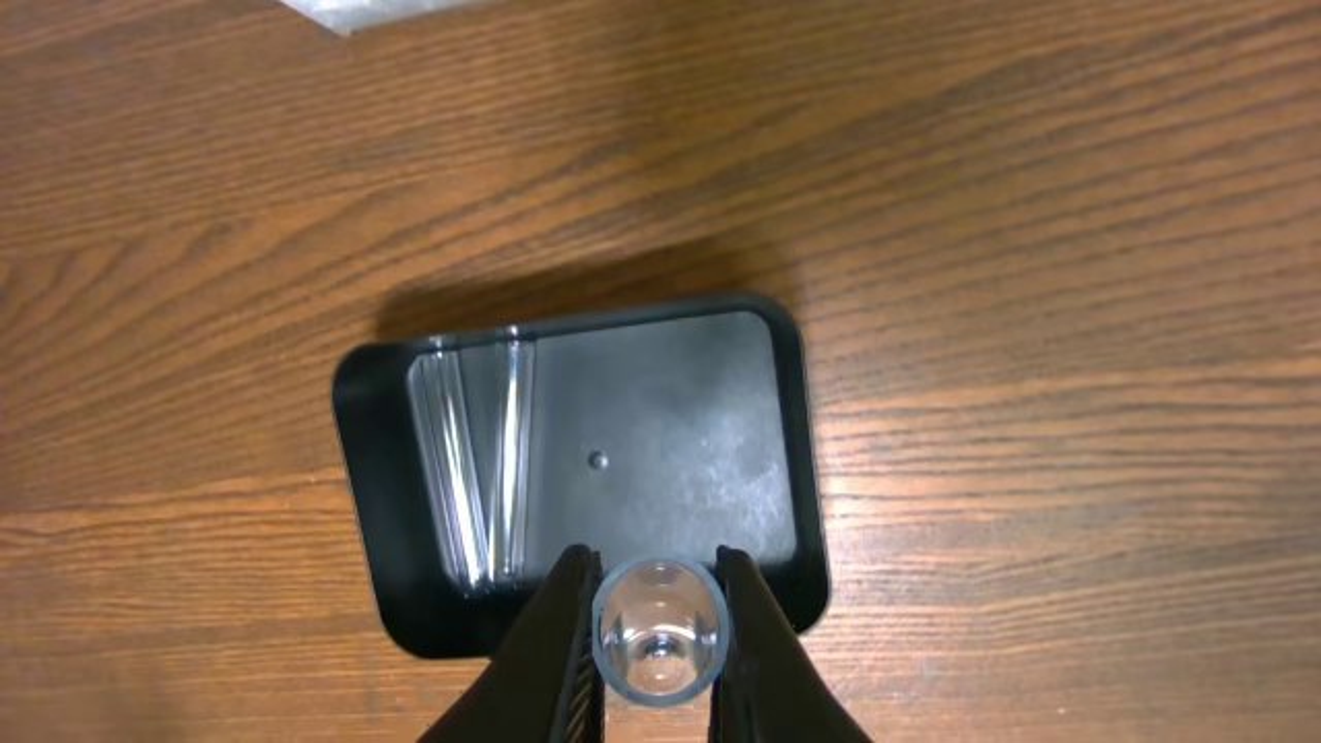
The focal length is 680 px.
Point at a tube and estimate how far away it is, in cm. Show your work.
Location: (661, 640)
Edge pixels: (662, 560), (662, 706)
Apparent span = 706 - 560 = 146 px
Physical span ≈ 1.7 cm
Distance from the camera = focal length * physical span / apparent span = 680 * 1.7 / 146 = 7.9 cm
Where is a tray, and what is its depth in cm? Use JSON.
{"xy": [682, 413], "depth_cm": 28.7}
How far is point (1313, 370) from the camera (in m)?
0.251
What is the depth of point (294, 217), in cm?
30.6
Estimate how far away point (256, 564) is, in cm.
33.5
